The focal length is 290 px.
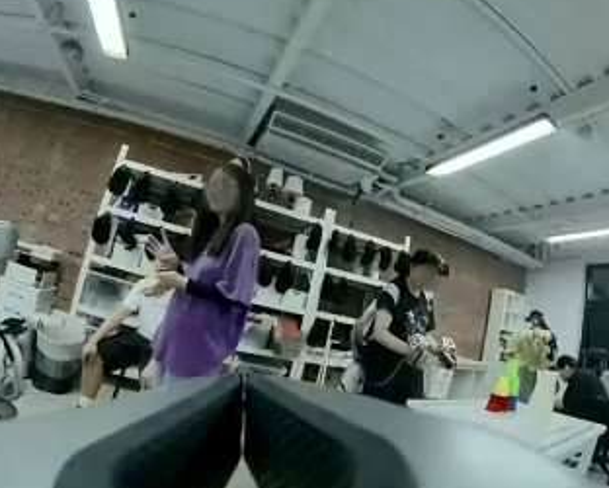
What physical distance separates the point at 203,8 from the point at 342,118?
1.488 m

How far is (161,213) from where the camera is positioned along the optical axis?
2.344m

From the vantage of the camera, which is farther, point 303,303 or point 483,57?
point 303,303

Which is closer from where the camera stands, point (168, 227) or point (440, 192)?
point (168, 227)

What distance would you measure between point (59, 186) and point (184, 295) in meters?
2.621

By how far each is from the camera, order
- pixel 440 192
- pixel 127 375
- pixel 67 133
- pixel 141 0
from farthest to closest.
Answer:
1. pixel 440 192
2. pixel 67 133
3. pixel 127 375
4. pixel 141 0

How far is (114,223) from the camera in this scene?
6.890ft

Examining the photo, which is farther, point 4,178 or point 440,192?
point 440,192

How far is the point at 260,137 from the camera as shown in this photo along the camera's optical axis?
2.949 metres

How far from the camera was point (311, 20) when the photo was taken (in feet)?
5.062

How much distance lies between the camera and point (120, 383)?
6.349 ft

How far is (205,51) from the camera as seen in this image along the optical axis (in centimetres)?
212.2

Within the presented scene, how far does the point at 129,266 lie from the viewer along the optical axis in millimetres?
2098

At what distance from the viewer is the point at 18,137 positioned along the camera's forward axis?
2191 millimetres

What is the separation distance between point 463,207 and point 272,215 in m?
3.093

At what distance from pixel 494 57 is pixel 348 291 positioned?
2432 millimetres

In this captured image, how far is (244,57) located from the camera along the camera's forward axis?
2177 mm

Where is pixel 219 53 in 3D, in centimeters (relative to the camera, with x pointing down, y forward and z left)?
(-162.0, 213.7, 66.5)

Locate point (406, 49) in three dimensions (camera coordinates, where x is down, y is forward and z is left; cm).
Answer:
(-137.3, 188.9, -79.0)

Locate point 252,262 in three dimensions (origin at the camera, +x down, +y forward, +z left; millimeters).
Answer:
(69, 1064, 187)

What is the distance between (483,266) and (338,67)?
401.7cm

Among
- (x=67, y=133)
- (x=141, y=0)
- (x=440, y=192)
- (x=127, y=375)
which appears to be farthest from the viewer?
(x=440, y=192)

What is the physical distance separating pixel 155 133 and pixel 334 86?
1.993 m
